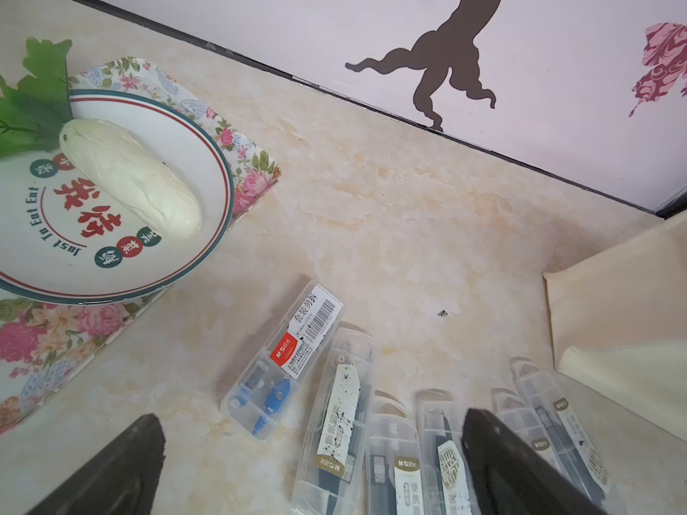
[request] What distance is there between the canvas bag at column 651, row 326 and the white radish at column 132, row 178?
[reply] about 47.0 centimetres
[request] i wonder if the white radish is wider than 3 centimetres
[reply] yes
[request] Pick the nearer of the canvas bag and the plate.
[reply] the plate
